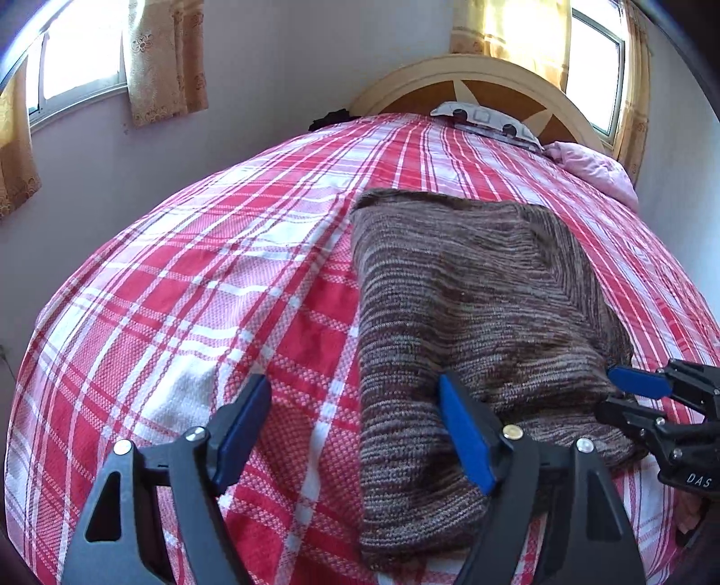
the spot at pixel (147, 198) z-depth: 32.1 in
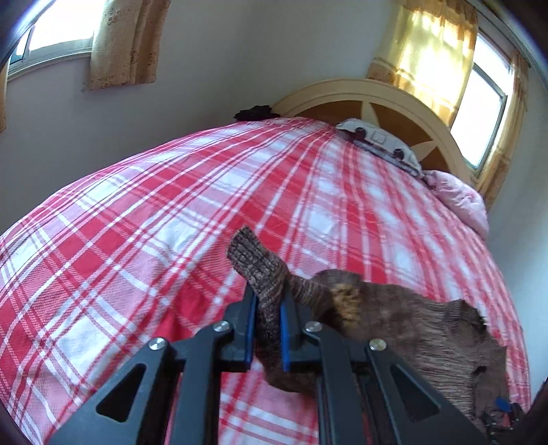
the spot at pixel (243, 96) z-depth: 58.2 in
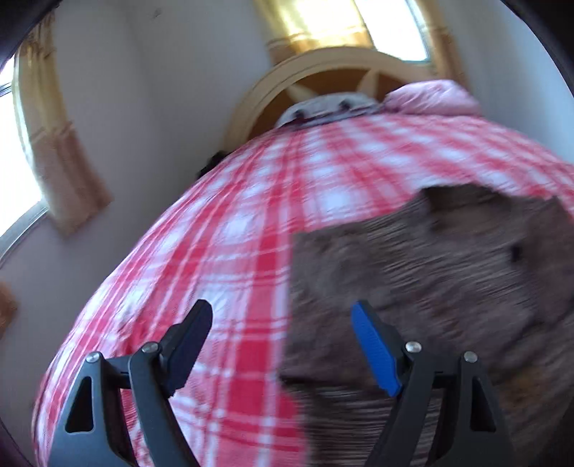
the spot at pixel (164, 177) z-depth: 59.7 in
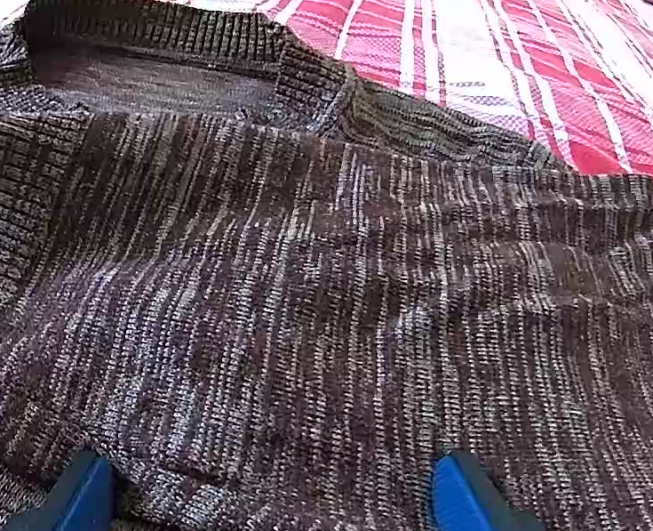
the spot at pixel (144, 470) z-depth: 3.8 in
